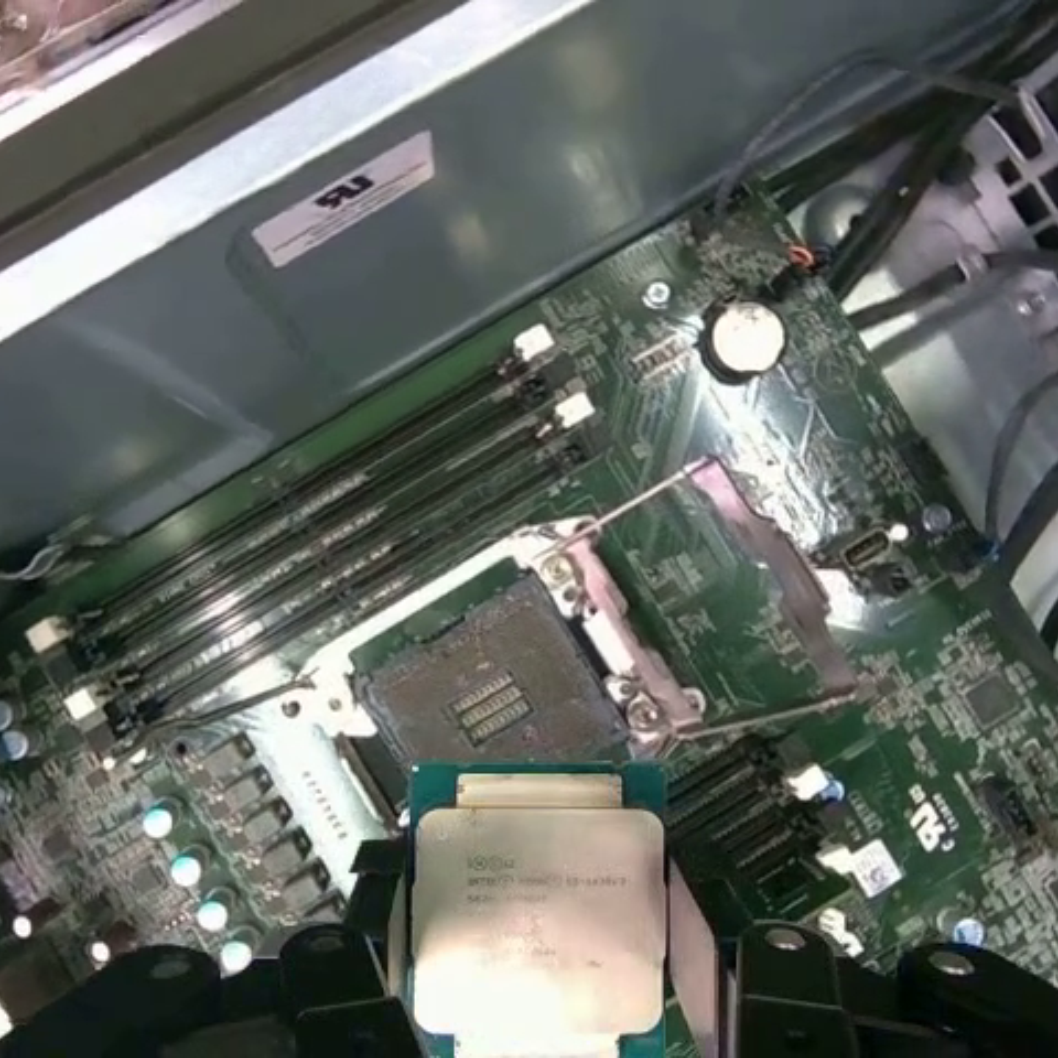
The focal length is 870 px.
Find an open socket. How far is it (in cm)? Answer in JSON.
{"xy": [494, 702], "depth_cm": 24.0}
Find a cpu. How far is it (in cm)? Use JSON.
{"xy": [534, 929], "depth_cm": 14.3}
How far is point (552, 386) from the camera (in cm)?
22.9
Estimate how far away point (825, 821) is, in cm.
22.5
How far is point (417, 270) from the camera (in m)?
0.179
